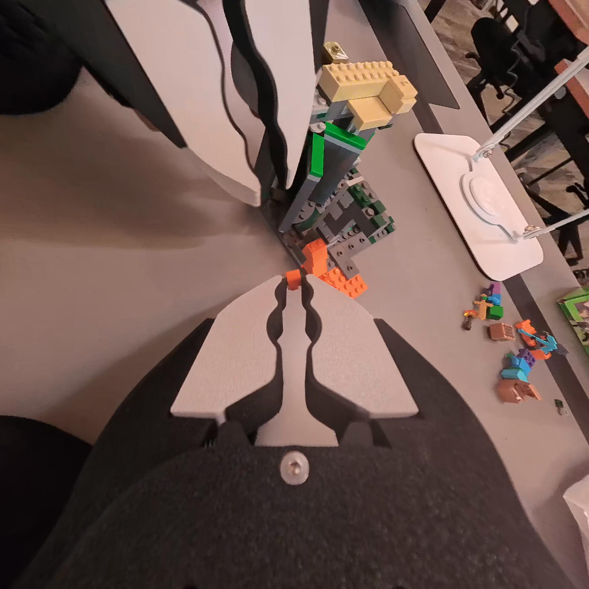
Query: Along the viewing direction, how far away is the surface at column 429, row 8?
A. 100.2 inches
B. 68.9 inches
Result: B. 68.9 inches
Query: Guess how far the lego build at column 337, row 204 is from the lens.
A. 6.6 inches
B. 3.3 inches
C. 13.5 inches
Result: A. 6.6 inches
Query: How far would I have to move to get from the small orange brick at column 293, row 278 to the lego build at column 337, row 204 in a straight line?
A. 2.6 inches
B. 1.1 inches
C. 4.1 inches
D. 1.7 inches
Result: A. 2.6 inches
Query: Compute the depth of the small orange brick at column 293, row 278 in camera coordinates.
A. 11.8 inches
B. 5.5 inches
C. 25.3 inches
Result: B. 5.5 inches
Query: Estimate the real-world distance between the surface at column 15, row 1 and the surface at column 340, row 213.
A. 10.5 inches
B. 22.7 inches
C. 49.0 inches
Result: A. 10.5 inches
Query: Which one's further back, the surface at column 191, row 31 or the surface at column 340, row 213?
A. the surface at column 340, row 213
B. the surface at column 191, row 31
Result: A. the surface at column 340, row 213
Query: From the camera, how far is the surface at column 15, row 1?
A. 13.3 inches
B. 6.7 inches
C. 3.4 inches
D. 1.7 inches
Result: B. 6.7 inches
